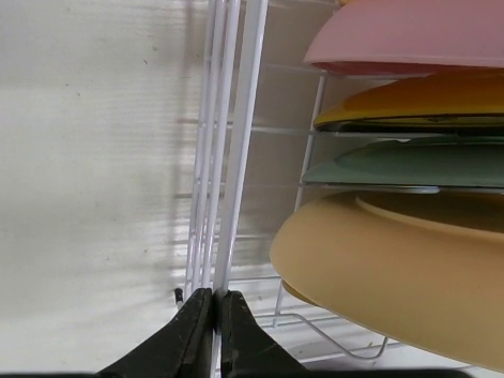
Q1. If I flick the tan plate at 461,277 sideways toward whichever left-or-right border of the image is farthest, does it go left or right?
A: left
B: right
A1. A

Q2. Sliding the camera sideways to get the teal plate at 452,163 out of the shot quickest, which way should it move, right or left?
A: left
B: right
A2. A

